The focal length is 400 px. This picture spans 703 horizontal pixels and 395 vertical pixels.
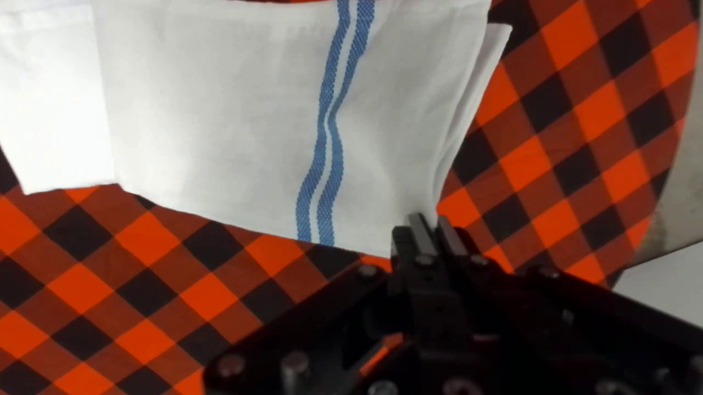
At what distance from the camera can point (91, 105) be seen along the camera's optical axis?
305mm

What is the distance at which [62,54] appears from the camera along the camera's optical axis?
29.0 centimetres

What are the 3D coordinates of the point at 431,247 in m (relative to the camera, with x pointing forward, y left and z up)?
(0.141, -0.028, -0.017)

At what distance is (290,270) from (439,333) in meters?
0.316

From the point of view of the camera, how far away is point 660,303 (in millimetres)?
1227

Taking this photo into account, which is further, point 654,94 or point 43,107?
point 654,94

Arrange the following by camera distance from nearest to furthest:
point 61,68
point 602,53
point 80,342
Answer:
1. point 61,68
2. point 602,53
3. point 80,342

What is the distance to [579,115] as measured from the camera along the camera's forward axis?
37.3cm

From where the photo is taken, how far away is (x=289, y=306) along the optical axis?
0.410 metres

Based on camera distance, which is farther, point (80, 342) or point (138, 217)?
point (80, 342)

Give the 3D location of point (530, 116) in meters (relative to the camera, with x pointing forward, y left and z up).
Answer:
(0.368, -0.164, 0.074)

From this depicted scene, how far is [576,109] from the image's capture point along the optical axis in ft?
1.218

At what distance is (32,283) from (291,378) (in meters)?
0.391

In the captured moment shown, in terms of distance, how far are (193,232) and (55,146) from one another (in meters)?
0.124

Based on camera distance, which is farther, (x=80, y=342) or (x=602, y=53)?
(x=80, y=342)

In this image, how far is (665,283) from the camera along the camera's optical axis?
49.01 inches

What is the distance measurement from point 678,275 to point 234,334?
1401mm

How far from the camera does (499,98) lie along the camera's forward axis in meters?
0.357

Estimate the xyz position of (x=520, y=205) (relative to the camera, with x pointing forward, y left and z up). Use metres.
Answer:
(0.402, -0.169, -0.007)

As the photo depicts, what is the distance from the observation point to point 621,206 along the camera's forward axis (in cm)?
42.0

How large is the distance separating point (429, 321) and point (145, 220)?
0.328m

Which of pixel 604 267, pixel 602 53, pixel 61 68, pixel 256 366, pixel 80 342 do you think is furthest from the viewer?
pixel 604 267

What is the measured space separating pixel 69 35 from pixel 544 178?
41.4 centimetres
